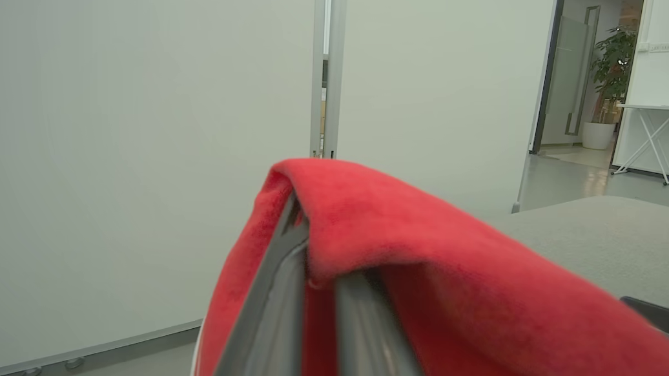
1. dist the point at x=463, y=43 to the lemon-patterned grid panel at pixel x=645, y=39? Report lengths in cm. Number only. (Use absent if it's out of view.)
absent
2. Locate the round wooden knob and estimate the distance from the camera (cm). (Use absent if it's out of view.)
absent
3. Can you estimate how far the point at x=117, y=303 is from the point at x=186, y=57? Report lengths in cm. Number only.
56.7
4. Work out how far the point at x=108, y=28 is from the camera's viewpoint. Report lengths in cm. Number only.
53.3
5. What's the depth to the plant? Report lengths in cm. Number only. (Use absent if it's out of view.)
392.6
